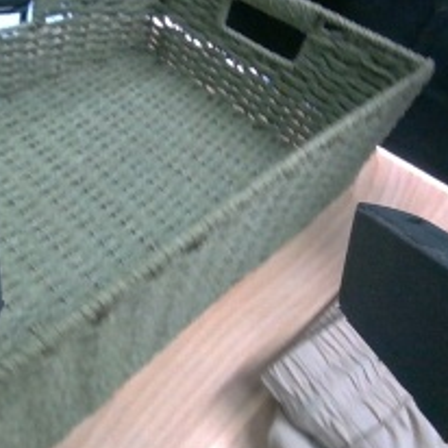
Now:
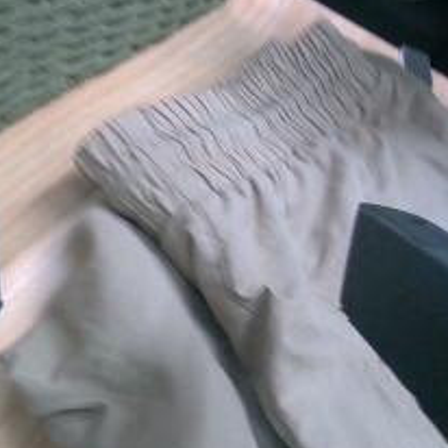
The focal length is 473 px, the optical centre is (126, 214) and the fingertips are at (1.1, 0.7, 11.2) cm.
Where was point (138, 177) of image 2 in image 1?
[319, 408]
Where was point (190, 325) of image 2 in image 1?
out of view
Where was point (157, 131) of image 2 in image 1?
[328, 363]
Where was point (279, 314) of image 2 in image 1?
out of view
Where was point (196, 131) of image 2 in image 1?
[358, 360]
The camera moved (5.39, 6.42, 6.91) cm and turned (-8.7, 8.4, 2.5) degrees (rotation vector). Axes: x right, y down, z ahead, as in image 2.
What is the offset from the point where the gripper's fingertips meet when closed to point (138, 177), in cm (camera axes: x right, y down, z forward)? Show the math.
Same point in image 1: (319, 408)
Lens distortion: small
Corrected for the turn = (319, 408) rotated by (8.7, -8.4, -2.5) degrees = (241, 315)
Shift in y = 315 - 177 = 138 px
Pixels from centre = 315 - 214 = 101 px
Depth = (focal length * move down - pixels from centre * move ahead) / shift = (473 * 6.42 - 101 * 6.91) / 138 = (3036.66 - 697.91) / 138 = 2338.75 / 138 = 16.9 cm
Right of the camera = (x - centre x) * depth / focal length = (138 - 126) * 16.9 / 473 = 0.4 cm
Down from the camera = (y - centre y) * depth / focal length = (177 - 214) * 16.9 / 473 = -1.3 cm
From the fingertips = (right, down, depth) - fingertips = (0.4, -1.3, 16.9) - (1.1, 0.7, 11.2) = (-0.7, -2.0, 5.7) cm
Between the fingers? no
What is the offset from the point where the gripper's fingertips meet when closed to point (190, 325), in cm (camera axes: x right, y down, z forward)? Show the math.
Same point in image 1: out of view, so can't triangulate
Estimated depth ≈ 15.0 cm
Right of the camera = (x - centre x) * depth / focal length = (190 - 126) * 15.0 / 473 = 2.0 cm
Down from the camera = (y - centre y) * depth / focal length = (325 - 214) * 15.0 / 473 = 3.5 cm
From the fingertips = (right, down, depth) - fingertips = (2.0, 3.5, 15.0) - (1.1, 0.7, 11.2) = (0.9, 2.8, 3.8) cm
Between the fingers? no
